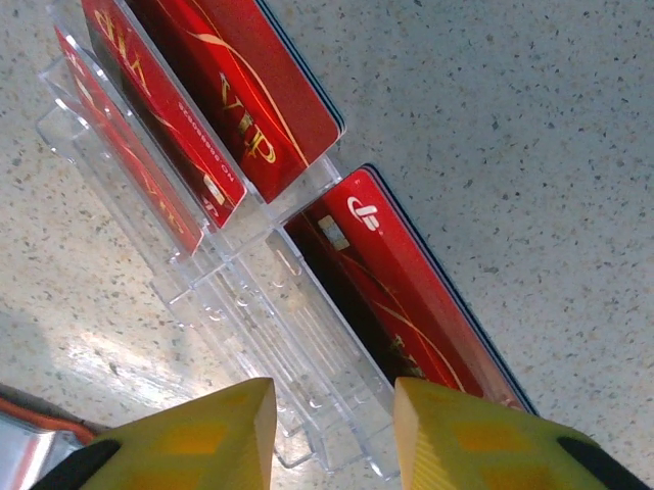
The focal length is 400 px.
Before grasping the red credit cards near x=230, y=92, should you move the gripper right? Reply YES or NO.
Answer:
NO
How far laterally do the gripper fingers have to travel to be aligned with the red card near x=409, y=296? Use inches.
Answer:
right: 0.8 in
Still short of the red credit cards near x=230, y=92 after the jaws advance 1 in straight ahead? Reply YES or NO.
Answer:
YES
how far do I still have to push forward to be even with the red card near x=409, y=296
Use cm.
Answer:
approx. 2.3 cm
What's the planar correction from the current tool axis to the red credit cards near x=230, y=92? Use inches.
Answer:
left: 1.2 in / up: 2.4 in
